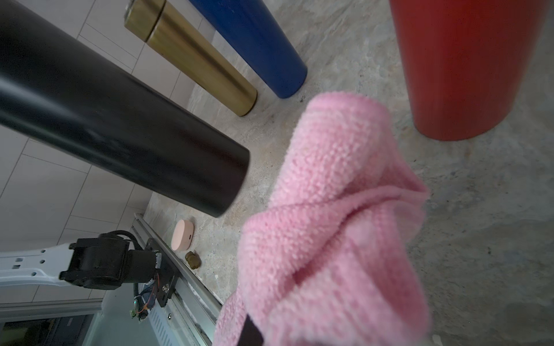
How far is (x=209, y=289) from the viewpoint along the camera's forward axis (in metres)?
0.33

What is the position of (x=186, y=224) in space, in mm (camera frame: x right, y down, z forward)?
(-169, 79, 403)

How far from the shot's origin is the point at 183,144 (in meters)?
0.14

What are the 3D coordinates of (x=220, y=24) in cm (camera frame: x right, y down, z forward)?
(-6.0, -18.8, 24.5)

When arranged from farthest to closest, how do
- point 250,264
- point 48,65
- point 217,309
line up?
point 217,309 > point 48,65 > point 250,264

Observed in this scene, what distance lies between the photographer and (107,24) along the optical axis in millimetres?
579

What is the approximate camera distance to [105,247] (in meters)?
0.36

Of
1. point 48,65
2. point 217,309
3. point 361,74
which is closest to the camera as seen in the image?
point 48,65

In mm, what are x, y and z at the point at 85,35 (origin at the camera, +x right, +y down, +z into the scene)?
(-520, -397, 553)

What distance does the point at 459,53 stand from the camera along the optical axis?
0.10m

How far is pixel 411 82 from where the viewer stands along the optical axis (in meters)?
0.14

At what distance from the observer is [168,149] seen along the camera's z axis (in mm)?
132

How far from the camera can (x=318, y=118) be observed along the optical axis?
0.06 meters

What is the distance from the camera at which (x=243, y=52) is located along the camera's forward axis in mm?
279

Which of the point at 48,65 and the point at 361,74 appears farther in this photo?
the point at 361,74

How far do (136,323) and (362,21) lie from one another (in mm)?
709

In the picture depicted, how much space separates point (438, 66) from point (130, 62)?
81.0 cm

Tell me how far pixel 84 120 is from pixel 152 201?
0.58 metres

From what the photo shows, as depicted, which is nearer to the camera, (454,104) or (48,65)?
(48,65)

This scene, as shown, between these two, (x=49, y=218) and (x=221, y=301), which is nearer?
(x=221, y=301)

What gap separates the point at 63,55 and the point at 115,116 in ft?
0.13

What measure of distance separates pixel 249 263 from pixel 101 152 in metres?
0.13

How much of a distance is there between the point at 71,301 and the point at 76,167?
39.1cm
